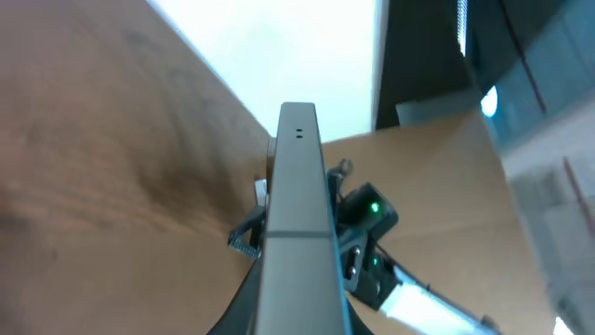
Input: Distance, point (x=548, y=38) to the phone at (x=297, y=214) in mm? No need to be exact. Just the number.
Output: 3000
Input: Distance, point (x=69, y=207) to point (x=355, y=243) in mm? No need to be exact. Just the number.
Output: 270
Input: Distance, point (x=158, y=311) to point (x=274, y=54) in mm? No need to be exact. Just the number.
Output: 509
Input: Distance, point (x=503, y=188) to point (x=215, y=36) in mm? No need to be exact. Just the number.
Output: 1019
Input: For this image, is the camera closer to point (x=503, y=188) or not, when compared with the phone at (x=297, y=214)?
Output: No
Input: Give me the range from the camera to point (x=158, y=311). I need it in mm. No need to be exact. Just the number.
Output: 344
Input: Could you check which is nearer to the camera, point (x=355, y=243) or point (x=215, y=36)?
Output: point (x=355, y=243)
